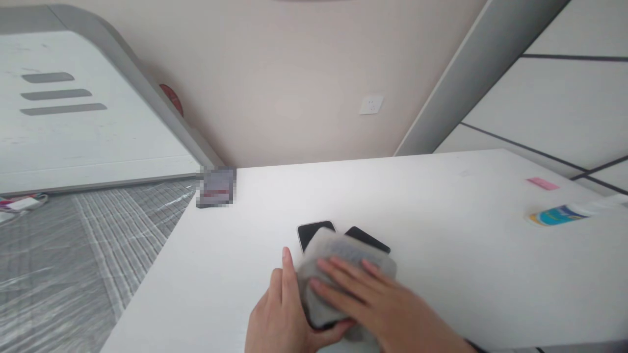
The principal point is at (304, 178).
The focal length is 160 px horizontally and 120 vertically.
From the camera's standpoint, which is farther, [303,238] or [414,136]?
[414,136]

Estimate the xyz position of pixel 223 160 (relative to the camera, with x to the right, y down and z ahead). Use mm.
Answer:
(-394, -117, 756)

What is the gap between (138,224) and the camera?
538 mm

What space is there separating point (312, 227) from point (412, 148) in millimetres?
813

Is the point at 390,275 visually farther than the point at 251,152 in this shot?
No

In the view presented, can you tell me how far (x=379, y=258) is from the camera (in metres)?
0.238

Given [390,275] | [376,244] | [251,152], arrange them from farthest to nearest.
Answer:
[251,152], [376,244], [390,275]

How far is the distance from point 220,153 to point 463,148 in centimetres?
150.6

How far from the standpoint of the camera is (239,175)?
442 millimetres

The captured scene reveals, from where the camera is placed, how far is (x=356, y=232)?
27.4cm

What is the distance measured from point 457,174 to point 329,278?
1.461 feet

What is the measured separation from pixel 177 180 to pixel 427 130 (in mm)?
1162

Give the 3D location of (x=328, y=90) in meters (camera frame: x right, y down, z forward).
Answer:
(0.101, -0.488, 0.649)

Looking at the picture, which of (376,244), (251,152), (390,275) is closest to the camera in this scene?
(390,275)

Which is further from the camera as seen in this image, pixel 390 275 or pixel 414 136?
pixel 414 136

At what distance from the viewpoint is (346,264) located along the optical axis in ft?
0.747

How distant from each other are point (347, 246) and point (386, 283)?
0.236 feet

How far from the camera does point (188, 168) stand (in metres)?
0.628

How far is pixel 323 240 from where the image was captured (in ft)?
0.874

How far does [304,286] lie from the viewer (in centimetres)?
21.1

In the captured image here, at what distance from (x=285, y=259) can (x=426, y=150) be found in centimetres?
88.9

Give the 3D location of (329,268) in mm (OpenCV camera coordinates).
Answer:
(36, 170, 224)

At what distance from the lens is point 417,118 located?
0.739 m
